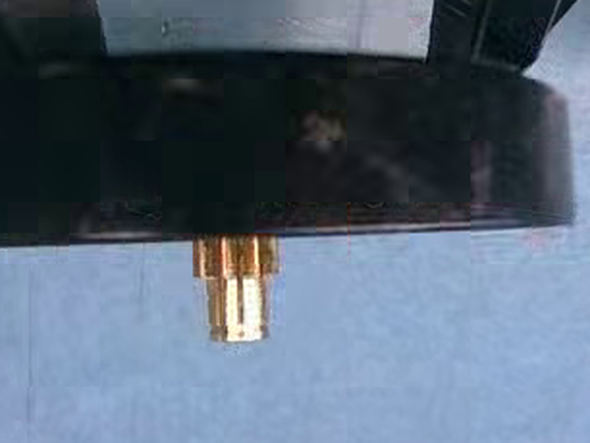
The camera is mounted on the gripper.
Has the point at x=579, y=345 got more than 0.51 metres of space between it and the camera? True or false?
false
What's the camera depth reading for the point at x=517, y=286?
0.197 metres
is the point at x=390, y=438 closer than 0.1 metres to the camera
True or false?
false
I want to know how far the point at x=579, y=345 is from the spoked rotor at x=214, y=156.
0.182 metres
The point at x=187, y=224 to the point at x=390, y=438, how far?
0.156 metres
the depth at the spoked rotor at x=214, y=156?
0.059 metres
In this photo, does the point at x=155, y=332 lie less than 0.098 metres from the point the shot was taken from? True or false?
false
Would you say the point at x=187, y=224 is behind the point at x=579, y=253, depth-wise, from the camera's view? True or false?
false
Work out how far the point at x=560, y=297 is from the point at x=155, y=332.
0.108 metres
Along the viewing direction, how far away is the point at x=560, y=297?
0.204 metres
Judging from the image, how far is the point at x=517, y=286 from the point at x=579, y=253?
0.020 metres
